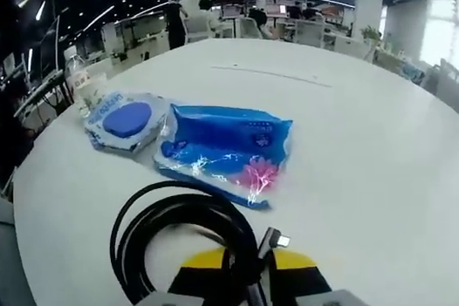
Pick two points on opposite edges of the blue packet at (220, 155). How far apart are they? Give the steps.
Real size ~ 7.6 cm
Edges: (211, 186), (236, 107)
Size in pixels = sqrt((236 - 211)**2 + (186 - 107)**2) = 83 px
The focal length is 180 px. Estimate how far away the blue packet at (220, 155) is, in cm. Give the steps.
Depth = focal length * real size / size in pixels = 180 * 7.6 / 83 = 16.5 cm
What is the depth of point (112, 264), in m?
0.100
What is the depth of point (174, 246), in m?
0.121
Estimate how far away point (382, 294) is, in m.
0.087
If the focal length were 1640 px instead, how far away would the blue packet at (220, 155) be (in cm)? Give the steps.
Depth = focal length * real size / size in pixels = 1640 * 7.6 / 83 = 150.2 cm
